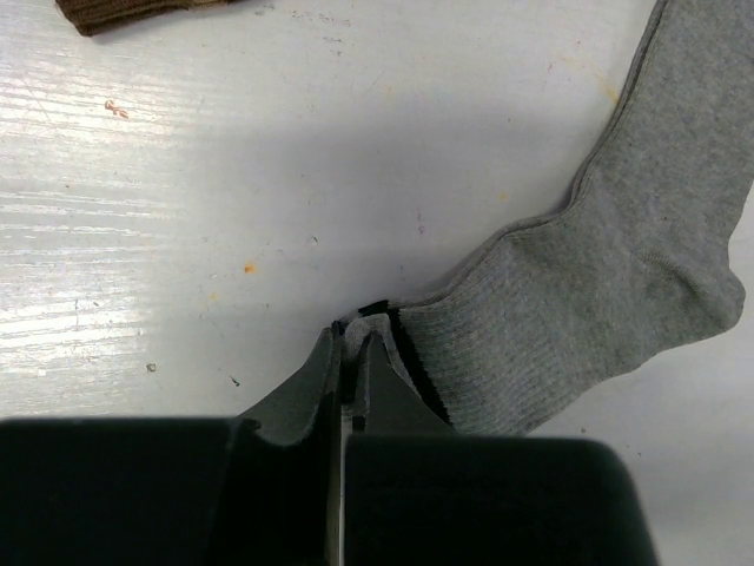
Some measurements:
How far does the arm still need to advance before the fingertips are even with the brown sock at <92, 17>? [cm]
3.6 centimetres
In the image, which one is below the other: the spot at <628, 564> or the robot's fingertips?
the spot at <628, 564>
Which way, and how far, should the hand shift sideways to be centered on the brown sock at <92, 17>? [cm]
left 6.2 centimetres
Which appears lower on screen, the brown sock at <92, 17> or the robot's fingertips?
the robot's fingertips
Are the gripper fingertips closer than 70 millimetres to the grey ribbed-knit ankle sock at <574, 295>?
no
